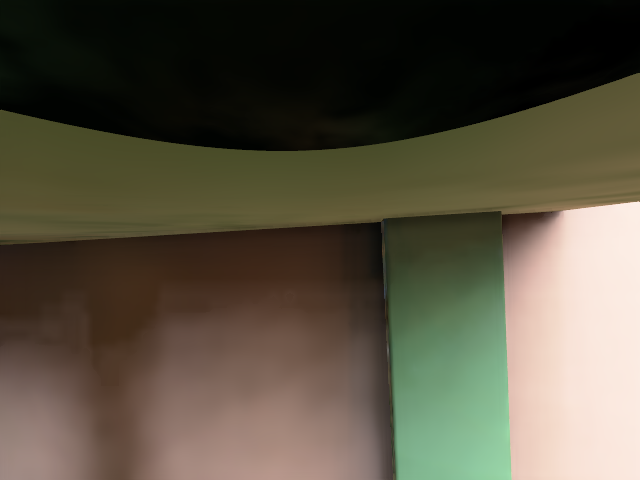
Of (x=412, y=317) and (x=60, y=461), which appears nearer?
(x=412, y=317)

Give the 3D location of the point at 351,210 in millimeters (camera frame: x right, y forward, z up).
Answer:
(9, 67, 8)

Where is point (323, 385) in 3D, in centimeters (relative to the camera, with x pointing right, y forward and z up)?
(0.2, 15.8, -9.7)

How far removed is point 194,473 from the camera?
182 millimetres

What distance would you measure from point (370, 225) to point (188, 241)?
13.5 cm

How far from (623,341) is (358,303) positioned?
13.6 cm

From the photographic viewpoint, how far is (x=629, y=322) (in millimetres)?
121

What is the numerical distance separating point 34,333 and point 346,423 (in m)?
0.289

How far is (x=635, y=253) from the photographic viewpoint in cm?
12.0

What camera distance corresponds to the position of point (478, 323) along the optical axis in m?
0.105

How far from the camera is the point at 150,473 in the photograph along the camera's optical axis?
7.54 inches

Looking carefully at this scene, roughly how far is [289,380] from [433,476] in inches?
3.62

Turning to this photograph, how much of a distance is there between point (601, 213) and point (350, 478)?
21.5 centimetres

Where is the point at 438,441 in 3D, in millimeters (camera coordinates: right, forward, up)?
(55, 110, -94)

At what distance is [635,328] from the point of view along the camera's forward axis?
12.0 centimetres

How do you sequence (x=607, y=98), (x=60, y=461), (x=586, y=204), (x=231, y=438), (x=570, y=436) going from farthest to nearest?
1. (x=60, y=461)
2. (x=231, y=438)
3. (x=570, y=436)
4. (x=586, y=204)
5. (x=607, y=98)

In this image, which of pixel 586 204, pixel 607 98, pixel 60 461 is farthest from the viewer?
pixel 60 461

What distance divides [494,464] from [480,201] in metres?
0.124

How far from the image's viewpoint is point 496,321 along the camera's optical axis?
0.103 meters

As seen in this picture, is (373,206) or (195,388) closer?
(373,206)

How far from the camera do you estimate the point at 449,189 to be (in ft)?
0.132

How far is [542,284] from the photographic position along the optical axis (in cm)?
12.9

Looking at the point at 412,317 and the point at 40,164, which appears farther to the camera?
the point at 412,317
